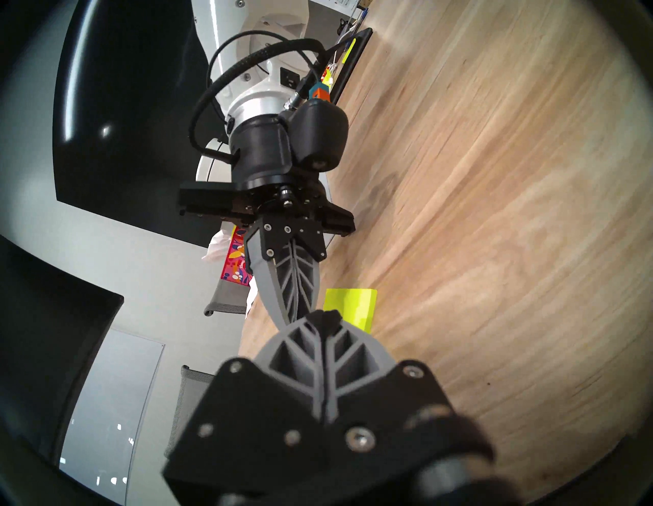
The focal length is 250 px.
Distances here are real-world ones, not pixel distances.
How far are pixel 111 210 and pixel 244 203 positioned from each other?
1.449 m

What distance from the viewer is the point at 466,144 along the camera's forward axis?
0.131 m

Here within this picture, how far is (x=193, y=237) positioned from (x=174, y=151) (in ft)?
1.519

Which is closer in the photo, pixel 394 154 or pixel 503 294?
pixel 503 294

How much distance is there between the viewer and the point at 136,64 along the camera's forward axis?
1.081 metres

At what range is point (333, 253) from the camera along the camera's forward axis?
267 mm

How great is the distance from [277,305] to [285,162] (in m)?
0.097

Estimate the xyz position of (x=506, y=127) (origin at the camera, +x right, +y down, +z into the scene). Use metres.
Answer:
(0.089, -0.061, 0.107)

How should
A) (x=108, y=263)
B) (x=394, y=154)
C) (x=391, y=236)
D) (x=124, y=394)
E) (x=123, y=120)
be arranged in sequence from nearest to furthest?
(x=391, y=236) < (x=394, y=154) < (x=123, y=120) < (x=108, y=263) < (x=124, y=394)

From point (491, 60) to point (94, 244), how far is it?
2.001 metres

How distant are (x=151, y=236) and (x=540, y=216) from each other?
177.5 cm

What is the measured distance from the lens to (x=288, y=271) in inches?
6.73

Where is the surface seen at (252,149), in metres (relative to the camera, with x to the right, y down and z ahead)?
(-0.052, -0.073, 0.173)

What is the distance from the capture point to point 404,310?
13.9 cm

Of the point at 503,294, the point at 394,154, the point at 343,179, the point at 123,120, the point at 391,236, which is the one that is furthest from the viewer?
the point at 123,120

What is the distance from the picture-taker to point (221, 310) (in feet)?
3.105

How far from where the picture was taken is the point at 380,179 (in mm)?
218

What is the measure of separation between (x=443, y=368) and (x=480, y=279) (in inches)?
1.67

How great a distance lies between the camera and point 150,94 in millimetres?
1150

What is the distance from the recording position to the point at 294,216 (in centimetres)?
18.6

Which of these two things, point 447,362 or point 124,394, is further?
point 124,394

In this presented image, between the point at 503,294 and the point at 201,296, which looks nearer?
the point at 503,294

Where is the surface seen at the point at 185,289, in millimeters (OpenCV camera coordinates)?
(-990, 273, 1693)
